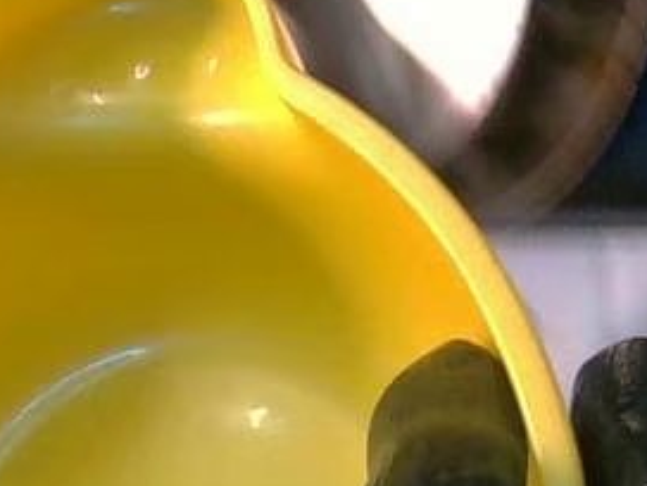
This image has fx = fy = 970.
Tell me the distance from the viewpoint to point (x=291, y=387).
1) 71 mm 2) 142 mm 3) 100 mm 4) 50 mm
2
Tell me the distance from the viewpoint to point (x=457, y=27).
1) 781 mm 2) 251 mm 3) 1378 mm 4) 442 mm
4
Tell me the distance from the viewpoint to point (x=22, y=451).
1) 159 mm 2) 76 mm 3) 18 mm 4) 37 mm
1
